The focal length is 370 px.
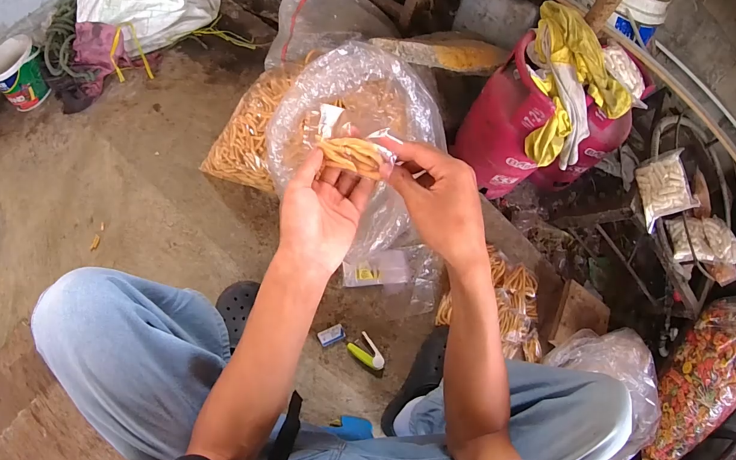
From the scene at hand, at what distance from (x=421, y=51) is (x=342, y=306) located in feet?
1.883

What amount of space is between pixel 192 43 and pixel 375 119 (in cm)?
67.4

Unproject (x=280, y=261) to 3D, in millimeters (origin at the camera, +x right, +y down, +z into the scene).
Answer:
(-79, 29, 331)

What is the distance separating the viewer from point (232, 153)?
72.1cm

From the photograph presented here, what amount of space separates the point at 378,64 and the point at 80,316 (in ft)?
1.947

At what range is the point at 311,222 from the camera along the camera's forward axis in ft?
1.084

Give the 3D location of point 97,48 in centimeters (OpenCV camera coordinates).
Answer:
(-71.0, -48.8, 70.4)

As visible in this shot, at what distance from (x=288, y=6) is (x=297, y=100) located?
1.451ft

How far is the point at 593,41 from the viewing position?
551mm

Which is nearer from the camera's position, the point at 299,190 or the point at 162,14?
the point at 299,190

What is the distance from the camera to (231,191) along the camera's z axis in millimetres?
806

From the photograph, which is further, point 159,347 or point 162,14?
point 162,14

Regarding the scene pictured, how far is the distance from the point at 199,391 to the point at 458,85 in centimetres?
93.6

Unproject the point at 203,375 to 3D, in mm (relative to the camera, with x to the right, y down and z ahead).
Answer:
(-173, 165, 355)

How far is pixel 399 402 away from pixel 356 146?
56.9 centimetres

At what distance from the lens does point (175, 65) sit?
2.883ft

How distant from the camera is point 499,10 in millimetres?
950

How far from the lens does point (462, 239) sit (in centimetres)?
31.6

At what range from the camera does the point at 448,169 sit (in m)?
0.318

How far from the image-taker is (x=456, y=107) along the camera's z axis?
0.959m
